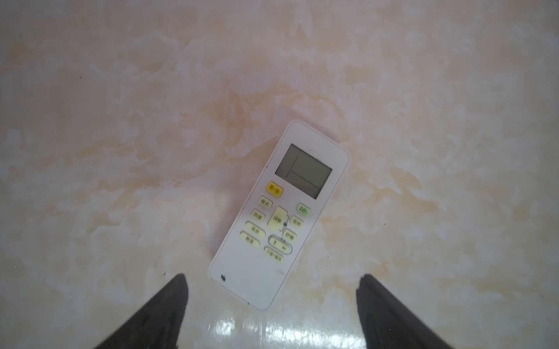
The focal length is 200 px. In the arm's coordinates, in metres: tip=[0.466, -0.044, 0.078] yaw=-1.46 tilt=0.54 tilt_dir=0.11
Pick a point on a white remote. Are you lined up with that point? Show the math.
White remote: pixel (279, 214)
Going straight down, the gripper lands at: (270, 253)
Gap right in the image ≈ 0.007 m
Gap up in the image ≈ 0.026 m
Image right, in the arm's axes = (cos(yaw), sin(yaw)) = (cos(-1.46), sin(-1.46)) = (0.111, -0.994)
Image up, in the arm's axes = (-sin(yaw), cos(yaw)) = (0.994, 0.111)
Move = gap right * image right + gap up * image up = 0.007 * (0.111, -0.994) + 0.026 * (0.994, 0.111) = (0.027, -0.004) m
Target = tip + move = (0.466, -0.044) + (0.027, -0.004) = (0.493, -0.048) m
Length of the move = sqrt(0.027^2 + (-0.004)^2) = 0.027 m
Lined up (within 0.02 m)? 0.027 >= 0.02, so no
